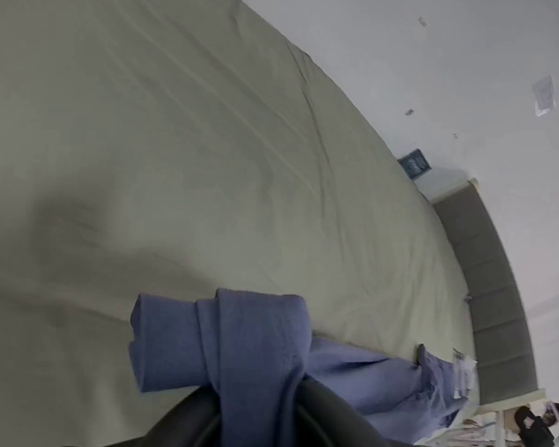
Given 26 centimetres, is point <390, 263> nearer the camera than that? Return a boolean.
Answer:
False
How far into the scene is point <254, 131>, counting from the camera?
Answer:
33.6 centimetres
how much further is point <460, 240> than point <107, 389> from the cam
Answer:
106.8 centimetres
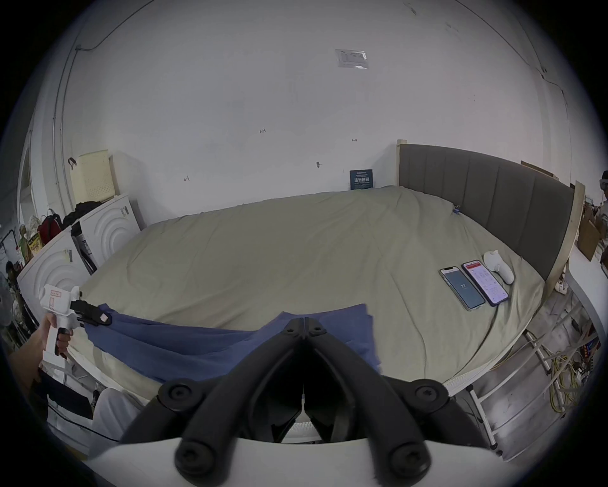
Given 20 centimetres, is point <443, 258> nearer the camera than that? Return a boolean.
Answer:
False
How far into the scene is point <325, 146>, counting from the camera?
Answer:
109.7 centimetres
